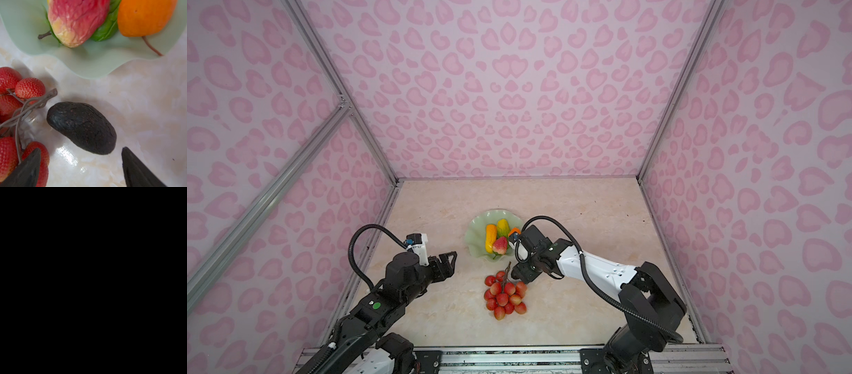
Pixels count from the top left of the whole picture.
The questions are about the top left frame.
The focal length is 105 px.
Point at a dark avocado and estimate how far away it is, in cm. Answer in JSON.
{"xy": [81, 128], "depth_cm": 11.7}
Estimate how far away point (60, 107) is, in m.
0.131
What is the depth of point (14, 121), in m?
0.115
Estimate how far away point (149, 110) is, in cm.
16.1
